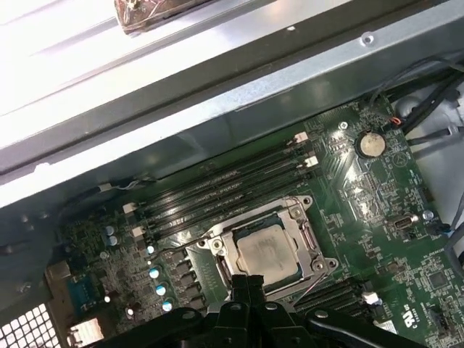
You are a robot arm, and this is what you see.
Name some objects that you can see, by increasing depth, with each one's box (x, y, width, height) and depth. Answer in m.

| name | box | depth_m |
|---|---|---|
| black cable | [444, 223, 20, 55] | 0.205 |
| black cable | [369, 49, 95, 58] | 0.217 |
| black cable | [57, 178, 99, 46] | 0.217 |
| silver CPU processor | [199, 196, 140, 104] | 0.230 |
| black RAM slot | [295, 278, 77, 43] | 0.231 |
| green motherboard | [62, 99, 402, 249] | 0.237 |
| black RAM slot | [149, 183, 112, 46] | 0.240 |
| black RAM slot | [154, 177, 150, 63] | 0.241 |
| black RAM slot | [146, 162, 151, 66] | 0.241 |
| black cable | [150, 236, 60, 25] | 0.242 |
| black cable | [402, 72, 62, 62] | 0.243 |
| black cable | [407, 127, 57, 19] | 0.249 |
| black cable | [384, 68, 71, 35] | 0.251 |

